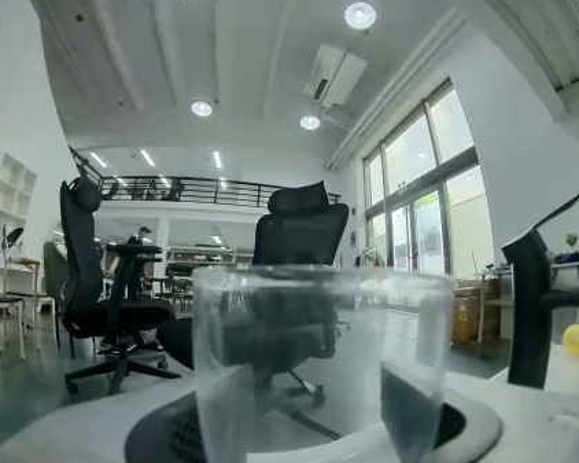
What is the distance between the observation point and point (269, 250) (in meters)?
1.020

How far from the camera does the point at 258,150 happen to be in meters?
6.143

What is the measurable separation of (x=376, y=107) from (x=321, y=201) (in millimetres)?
4531

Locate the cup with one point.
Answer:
(323, 360)

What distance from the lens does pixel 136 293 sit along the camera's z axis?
1163mm

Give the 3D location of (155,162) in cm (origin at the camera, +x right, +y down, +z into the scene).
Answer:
(-396.5, -211.1, 571.1)

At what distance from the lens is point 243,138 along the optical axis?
605.7cm

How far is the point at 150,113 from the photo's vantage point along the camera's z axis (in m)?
5.416

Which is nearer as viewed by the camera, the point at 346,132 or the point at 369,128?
the point at 369,128

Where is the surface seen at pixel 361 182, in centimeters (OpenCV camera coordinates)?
(199.6, -143.8, 562.6)

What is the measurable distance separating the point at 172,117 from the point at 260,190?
11.334ft

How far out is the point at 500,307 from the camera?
152.1cm

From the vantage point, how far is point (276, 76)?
186.90 inches

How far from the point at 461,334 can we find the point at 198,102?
658.8 centimetres

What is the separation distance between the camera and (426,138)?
11.447ft

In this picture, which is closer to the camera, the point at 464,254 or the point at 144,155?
the point at 464,254

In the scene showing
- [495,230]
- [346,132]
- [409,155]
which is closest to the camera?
[495,230]

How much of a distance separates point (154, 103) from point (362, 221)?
7.029 m
